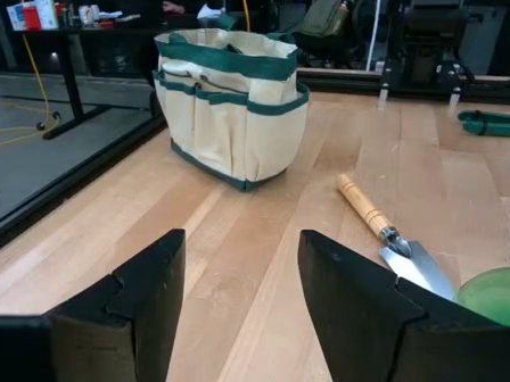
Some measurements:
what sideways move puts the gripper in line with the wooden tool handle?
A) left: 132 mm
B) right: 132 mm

B

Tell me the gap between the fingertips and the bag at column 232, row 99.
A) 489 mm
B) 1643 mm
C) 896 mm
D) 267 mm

D

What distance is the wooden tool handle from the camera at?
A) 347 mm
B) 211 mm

A

